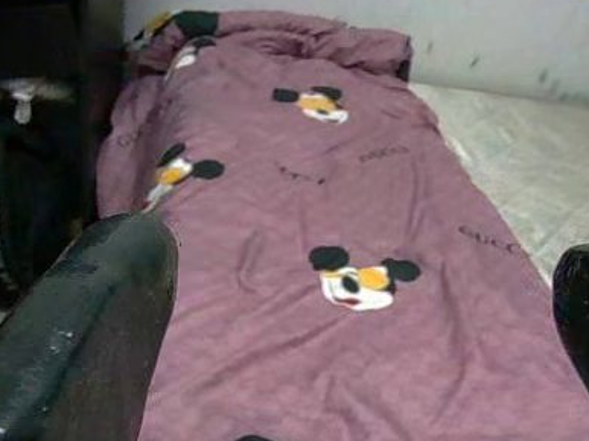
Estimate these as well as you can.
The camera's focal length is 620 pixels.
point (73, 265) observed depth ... 8 cm
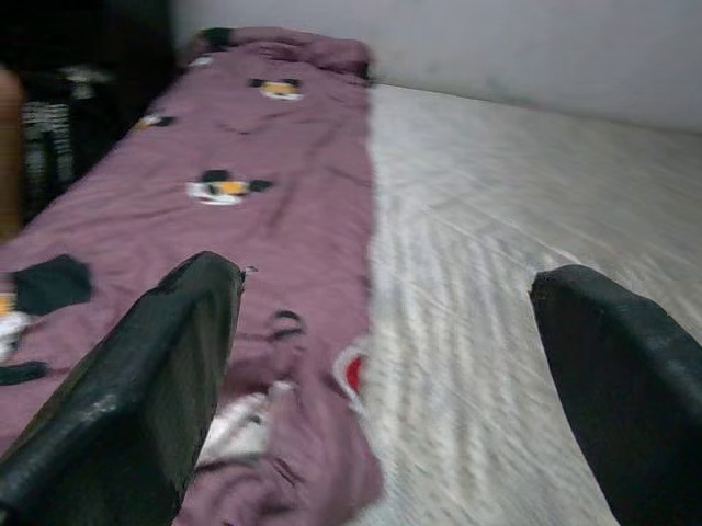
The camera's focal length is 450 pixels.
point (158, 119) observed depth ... 93 cm
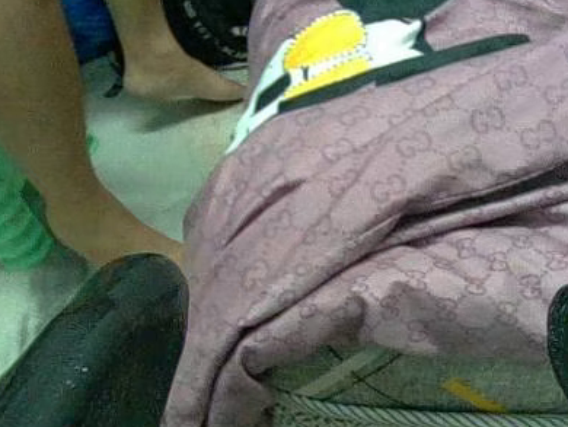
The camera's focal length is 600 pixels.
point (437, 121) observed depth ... 27 cm
